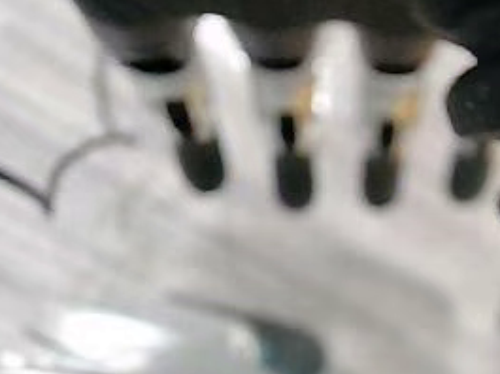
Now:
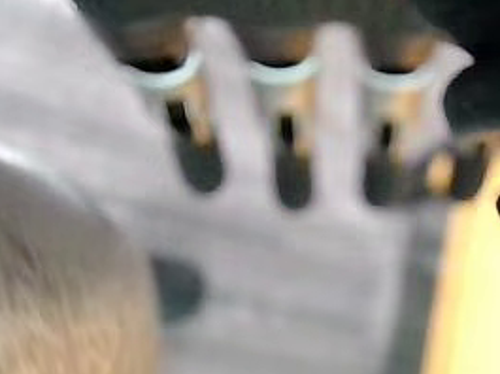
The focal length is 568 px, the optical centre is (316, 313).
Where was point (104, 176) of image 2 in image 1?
[267, 245]
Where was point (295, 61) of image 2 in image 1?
on the gripper
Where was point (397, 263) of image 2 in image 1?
out of view
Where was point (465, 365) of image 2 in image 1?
out of view
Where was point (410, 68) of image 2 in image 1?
on the gripper
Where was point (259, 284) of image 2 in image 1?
out of view
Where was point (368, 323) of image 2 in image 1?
out of view
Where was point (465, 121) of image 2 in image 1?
on the gripper
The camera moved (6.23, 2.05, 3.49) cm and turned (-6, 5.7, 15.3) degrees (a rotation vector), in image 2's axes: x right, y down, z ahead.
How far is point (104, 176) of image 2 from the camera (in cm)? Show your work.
Same point in image 1: (267, 245)
Lens distortion: small
Corrected for the turn = (267, 245) rotated by (6, -5.7, -15.3) degrees = (184, 206)
Shift in x = 184 − 104 = 80 px
Pixels from centre = 184 − 316 = -132 px
Depth = (focal length × move right − pixels from centre × move ahead) / shift = (568 × 6.23 − (-132) × 3.49) / 80 = (3538.64 − (-460.68)) / 80 = 3999.32 / 80 = 50.0 cm
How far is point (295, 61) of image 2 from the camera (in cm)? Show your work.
Same point in image 1: it moves with the camera, so can't triangulate
Estimated depth ≈ 13.3 cm
